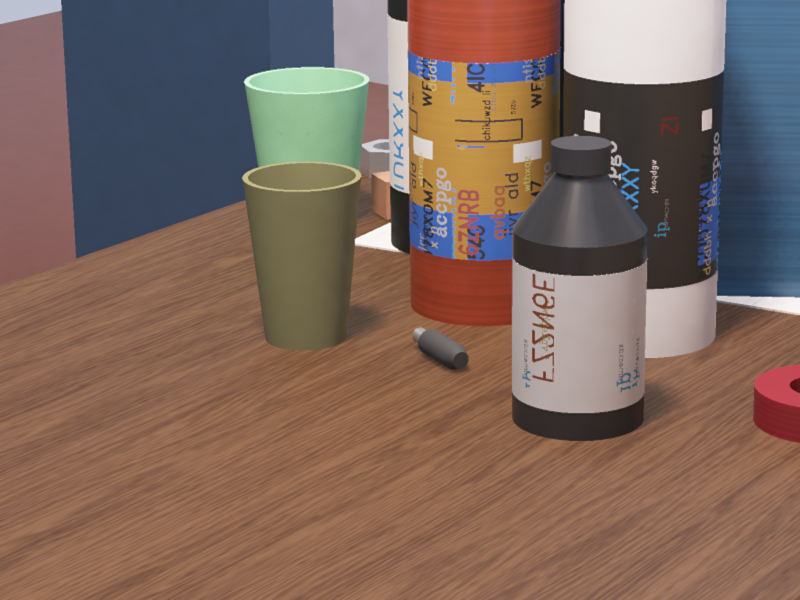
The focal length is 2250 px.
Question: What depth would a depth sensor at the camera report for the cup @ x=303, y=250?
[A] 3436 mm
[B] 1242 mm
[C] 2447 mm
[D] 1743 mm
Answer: B

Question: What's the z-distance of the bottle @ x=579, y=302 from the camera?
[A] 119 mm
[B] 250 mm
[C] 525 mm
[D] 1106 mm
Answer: D

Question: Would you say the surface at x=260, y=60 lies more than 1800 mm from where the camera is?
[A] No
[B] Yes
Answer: B

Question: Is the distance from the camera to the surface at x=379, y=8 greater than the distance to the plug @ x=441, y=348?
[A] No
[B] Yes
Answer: B

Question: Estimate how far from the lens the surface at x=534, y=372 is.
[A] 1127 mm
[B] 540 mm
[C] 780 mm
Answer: A

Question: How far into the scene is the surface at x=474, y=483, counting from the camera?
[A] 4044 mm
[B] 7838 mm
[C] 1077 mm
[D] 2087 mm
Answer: C

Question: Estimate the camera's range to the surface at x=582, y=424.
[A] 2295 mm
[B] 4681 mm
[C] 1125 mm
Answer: C

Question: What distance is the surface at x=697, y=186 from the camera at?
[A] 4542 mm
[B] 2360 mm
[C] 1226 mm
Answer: C

